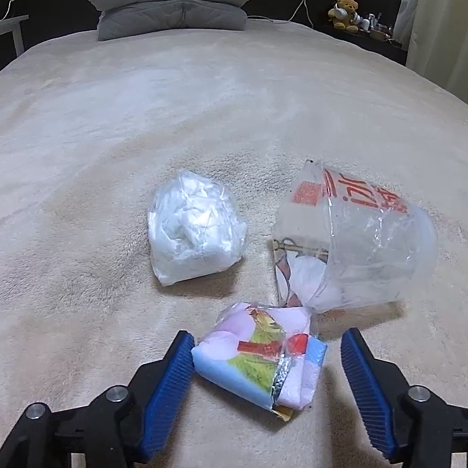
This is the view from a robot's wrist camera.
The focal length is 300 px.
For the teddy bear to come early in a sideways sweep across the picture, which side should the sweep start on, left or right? right
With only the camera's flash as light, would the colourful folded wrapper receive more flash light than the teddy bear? yes
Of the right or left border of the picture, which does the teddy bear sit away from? left
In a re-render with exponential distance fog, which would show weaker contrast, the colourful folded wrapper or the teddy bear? the teddy bear
